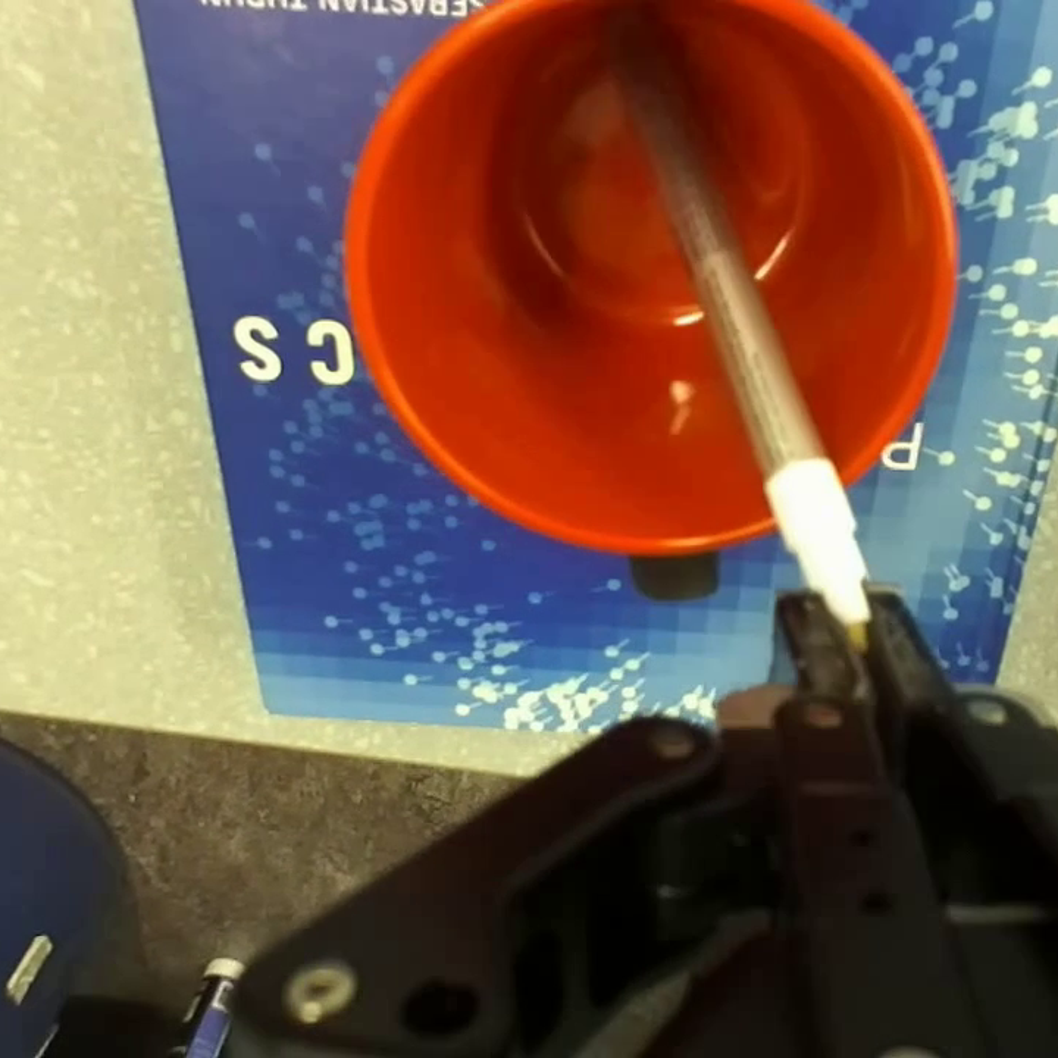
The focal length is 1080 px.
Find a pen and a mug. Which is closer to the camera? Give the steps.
Pen: pixel (817, 523), depth ≈ 16.3 cm
Mug: pixel (576, 425), depth ≈ 20.9 cm
Compare the depths: 16.3 < 20.9
Answer: pen
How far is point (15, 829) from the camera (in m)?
1.433
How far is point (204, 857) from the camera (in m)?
1.608
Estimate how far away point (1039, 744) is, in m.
0.123
